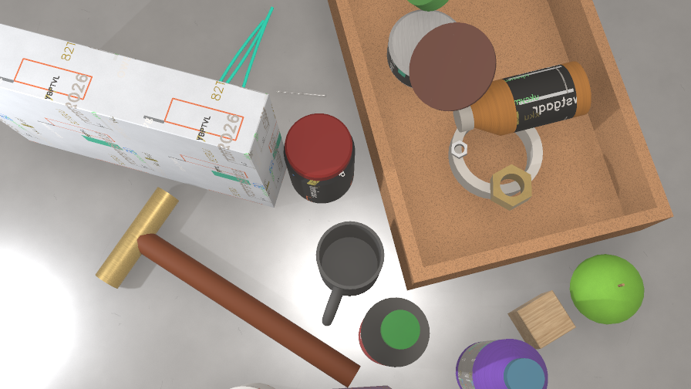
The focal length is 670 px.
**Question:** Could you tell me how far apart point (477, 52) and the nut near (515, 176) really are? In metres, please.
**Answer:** 0.132 metres

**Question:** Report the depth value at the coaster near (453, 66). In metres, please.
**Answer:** 0.678 metres

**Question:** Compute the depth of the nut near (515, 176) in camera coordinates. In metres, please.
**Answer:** 0.688 metres

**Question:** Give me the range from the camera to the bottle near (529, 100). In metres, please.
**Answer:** 0.664 metres

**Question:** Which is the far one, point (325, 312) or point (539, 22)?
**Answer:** point (539, 22)

